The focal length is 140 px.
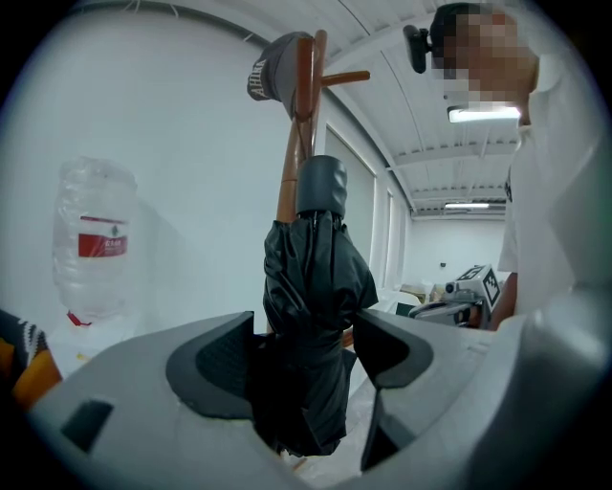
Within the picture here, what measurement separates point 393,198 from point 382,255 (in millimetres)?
1533

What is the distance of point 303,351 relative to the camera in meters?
0.093

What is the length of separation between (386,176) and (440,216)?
8.012ft

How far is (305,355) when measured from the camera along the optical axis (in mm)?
92

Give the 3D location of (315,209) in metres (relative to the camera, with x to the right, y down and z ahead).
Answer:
(0.006, -0.025, 0.103)

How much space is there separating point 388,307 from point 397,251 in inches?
95.69

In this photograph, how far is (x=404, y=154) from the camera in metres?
1.934

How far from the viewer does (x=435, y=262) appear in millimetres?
3179

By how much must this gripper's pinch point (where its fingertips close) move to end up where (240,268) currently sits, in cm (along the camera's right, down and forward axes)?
(-35.0, 7.5, 59.0)

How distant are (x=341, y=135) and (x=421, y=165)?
1.505m

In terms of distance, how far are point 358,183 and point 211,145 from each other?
5.695 ft

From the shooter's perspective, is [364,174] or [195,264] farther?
[364,174]

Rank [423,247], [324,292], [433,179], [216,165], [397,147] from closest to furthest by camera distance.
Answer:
[324,292] → [216,165] → [397,147] → [433,179] → [423,247]

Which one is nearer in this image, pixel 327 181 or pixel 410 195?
pixel 327 181

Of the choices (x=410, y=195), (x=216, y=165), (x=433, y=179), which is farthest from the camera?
(x=410, y=195)

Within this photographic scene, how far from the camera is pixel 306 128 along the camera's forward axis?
0.457 ft

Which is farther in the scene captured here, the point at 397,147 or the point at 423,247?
the point at 423,247

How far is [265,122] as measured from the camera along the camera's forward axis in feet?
2.417

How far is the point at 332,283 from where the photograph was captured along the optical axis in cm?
9.2

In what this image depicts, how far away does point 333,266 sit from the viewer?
96 millimetres

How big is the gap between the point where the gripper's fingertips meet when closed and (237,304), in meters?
0.734

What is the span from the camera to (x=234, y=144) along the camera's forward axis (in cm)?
63.5

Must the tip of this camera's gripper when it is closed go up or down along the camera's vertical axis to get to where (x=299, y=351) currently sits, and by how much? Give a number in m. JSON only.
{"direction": "down", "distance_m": 0.027}

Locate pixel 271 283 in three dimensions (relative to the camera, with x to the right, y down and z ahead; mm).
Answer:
(-25, 28, 97)

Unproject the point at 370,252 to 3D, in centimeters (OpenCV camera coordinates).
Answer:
(99.2, 13.6, 215.3)

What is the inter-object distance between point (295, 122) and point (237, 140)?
2.445ft

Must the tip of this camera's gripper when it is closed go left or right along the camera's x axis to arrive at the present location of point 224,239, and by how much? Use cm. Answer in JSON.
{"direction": "left", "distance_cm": 40.7}
